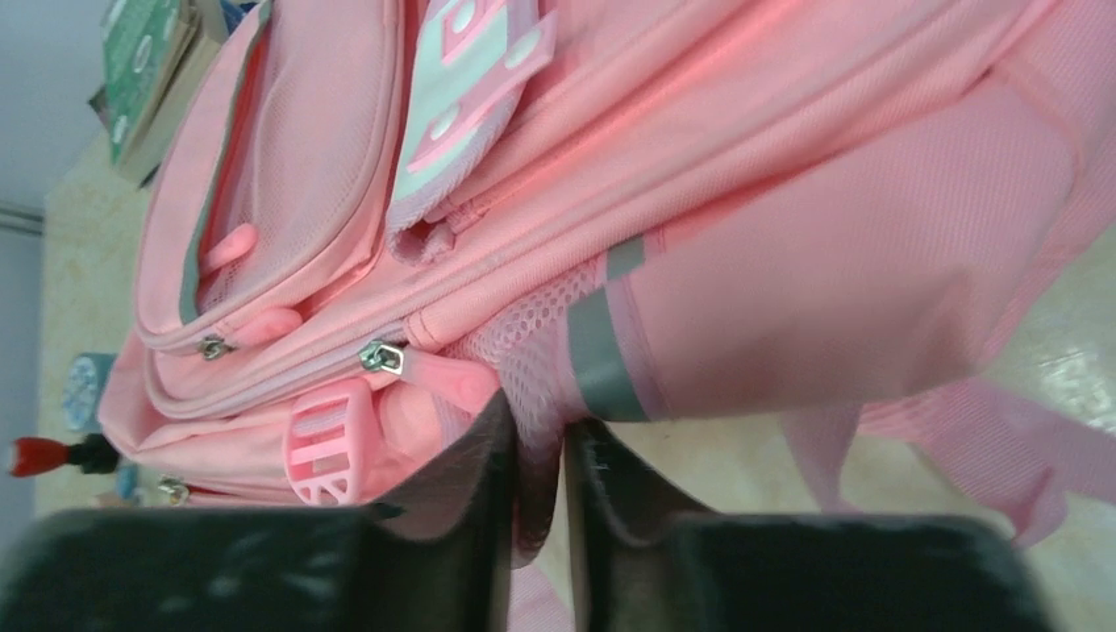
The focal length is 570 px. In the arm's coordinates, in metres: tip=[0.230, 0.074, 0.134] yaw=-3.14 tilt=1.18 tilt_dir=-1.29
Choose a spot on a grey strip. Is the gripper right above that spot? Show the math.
Grey strip: at (596, 353)
Spot straight below the gripper: (702, 419)
Gap right in the image ≈ 0.030 m, ignoring height (the point only appears left of the landing spot because of the viewpoint)
Gap up in the image ≈ 0.005 m
Image right, in the arm's axes = (cos(yaw), sin(yaw)) = (cos(-3.14), sin(-3.14)) = (-1.000, -0.002)
Image up, in the arm's axes = (-sin(yaw), cos(yaw)) = (0.002, -1.000)
Move = gap right * image right + gap up * image up = 0.030 * (-1.000, -0.002) + 0.005 * (0.002, -1.000) = (-0.030, -0.005) m
Target = tip + move = (0.230, 0.074) + (-0.030, -0.005) = (0.200, 0.069) m
Length of the move = sqrt((-0.030)^2 + (-0.005)^2) = 0.030 m
Lined up (within 0.02 m)? 0.030 >= 0.02, so no
